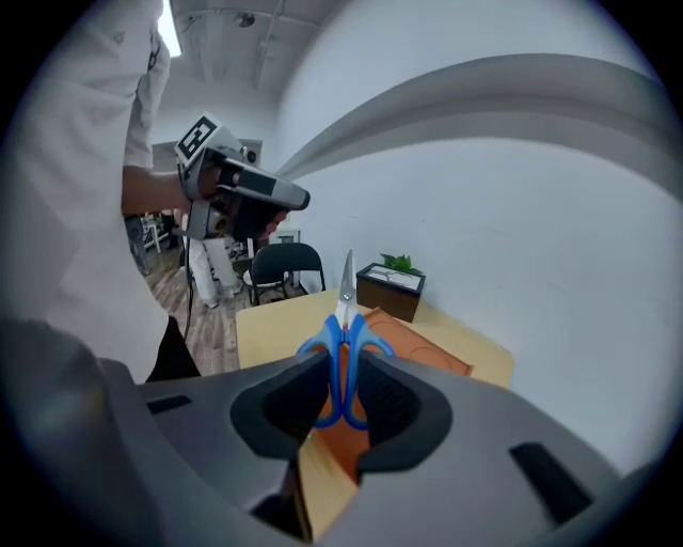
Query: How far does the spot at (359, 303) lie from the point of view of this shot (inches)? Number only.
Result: 22.0
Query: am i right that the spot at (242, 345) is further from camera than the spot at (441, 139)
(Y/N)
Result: N
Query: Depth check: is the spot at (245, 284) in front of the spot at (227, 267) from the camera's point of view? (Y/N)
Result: Y
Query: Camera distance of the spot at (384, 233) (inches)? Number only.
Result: 29.3
